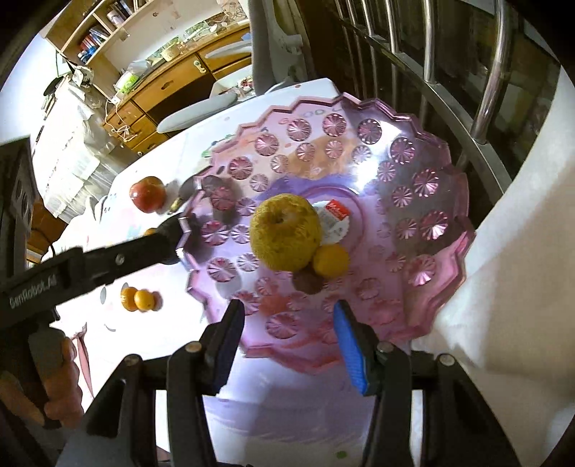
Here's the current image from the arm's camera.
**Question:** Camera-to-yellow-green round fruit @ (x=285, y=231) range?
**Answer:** 7.4 inches

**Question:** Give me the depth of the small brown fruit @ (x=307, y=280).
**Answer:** 8.6 inches

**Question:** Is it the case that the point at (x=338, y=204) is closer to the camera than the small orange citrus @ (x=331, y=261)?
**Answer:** no

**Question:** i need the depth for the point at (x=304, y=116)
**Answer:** 9.0 inches

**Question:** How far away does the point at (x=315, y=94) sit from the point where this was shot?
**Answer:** 12.7 inches

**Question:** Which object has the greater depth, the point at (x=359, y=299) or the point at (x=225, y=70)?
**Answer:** the point at (x=225, y=70)

